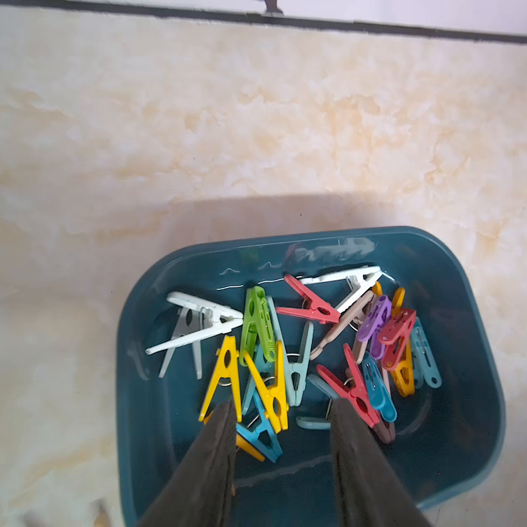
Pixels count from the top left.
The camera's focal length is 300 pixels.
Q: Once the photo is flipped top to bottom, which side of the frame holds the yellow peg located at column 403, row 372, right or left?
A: right
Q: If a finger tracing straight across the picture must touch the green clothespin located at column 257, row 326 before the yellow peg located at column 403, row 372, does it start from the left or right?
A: left
